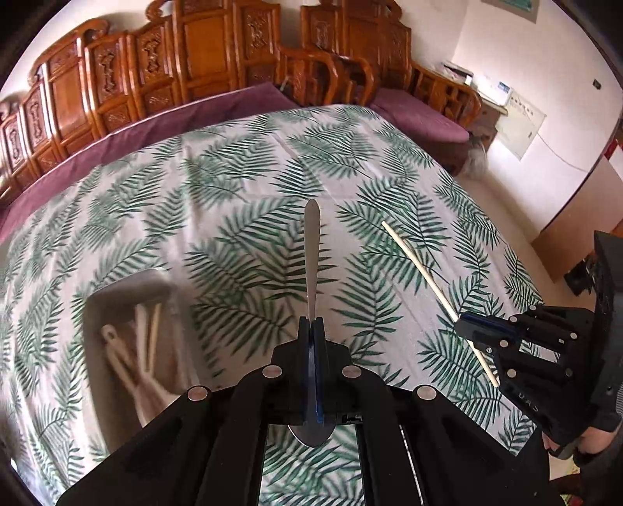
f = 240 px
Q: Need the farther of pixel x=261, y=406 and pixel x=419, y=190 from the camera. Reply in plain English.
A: Pixel x=419, y=190 sits farther back.
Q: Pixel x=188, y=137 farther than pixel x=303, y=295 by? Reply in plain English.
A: Looks like 15.5 cm.
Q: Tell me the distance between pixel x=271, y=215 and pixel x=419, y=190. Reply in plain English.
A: roughly 26.1 cm
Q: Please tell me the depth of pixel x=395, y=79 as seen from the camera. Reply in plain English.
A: That's 104.8 cm.
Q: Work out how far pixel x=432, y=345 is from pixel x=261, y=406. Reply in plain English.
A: About 23.7 cm.
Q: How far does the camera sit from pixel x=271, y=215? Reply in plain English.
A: The camera is 31.1 cm from pixel x=271, y=215.
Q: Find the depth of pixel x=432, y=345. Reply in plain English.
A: The camera is 23.8 cm from pixel x=432, y=345.
